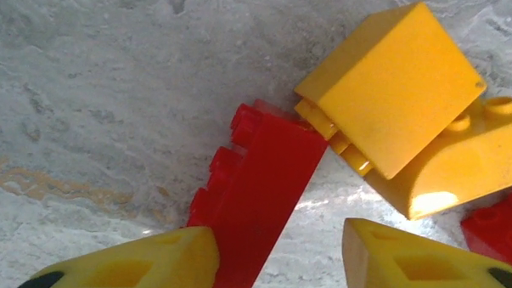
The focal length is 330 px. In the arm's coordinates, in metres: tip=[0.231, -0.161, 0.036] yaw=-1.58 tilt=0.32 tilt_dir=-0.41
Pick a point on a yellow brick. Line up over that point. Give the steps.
Yellow brick: at (397, 81)
Where the gripper would land: (269, 229)
Offset right in the picture ≈ 0.034 m
Offset up in the picture ≈ 0.043 m
Picture right, in the arm's axes = (cos(yaw), sin(yaw)) = (cos(-1.58), sin(-1.58)) = (-0.009, -1.000)
Picture up, in the arm's axes = (-sin(yaw), cos(yaw)) = (1.000, -0.009)
Move = offset right × picture right + offset up × picture up = 0.034 × (-0.009, -1.000) + 0.043 × (1.000, -0.009) = (0.043, -0.034) m
New position = tip + move = (0.231, -0.161) + (0.043, -0.034) = (0.274, -0.195) m
Length of the move = √(0.043² + (-0.034)²) = 0.055 m
Lined up before moving (within 0.02 m)? 0.055 ≥ 0.02, so no
